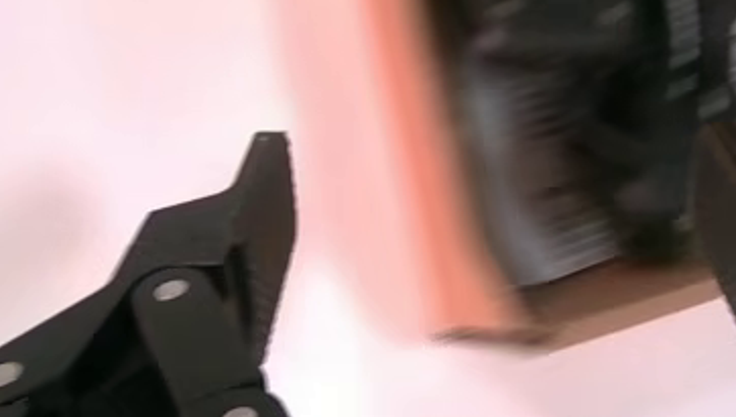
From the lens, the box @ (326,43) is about 310 millimetres away.
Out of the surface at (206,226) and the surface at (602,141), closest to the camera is the surface at (206,226).
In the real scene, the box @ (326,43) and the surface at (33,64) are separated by 95 millimetres, point to point.
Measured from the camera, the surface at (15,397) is 98 millimetres away.
